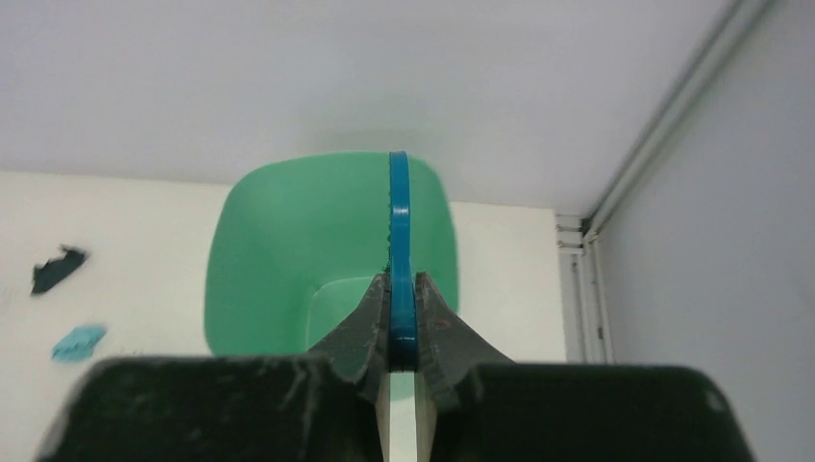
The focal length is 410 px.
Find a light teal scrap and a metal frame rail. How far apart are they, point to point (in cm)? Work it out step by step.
Light teal scrap: pixel (79, 341), depth ~ 56.8 cm
Metal frame rail: pixel (663, 125), depth ~ 48.6 cm
Difference in the image plane ~ 80.8 cm
Depth difference = 56.8 - 48.6 = 8.2 cm
Straight-line distance = sqrt(difference in the image plane**2 + depth difference**2) = sqrt(80.8**2 + 8.2**2) = 81.2 cm
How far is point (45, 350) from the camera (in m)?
0.579
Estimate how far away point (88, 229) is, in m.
0.673
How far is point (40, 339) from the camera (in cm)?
58.7
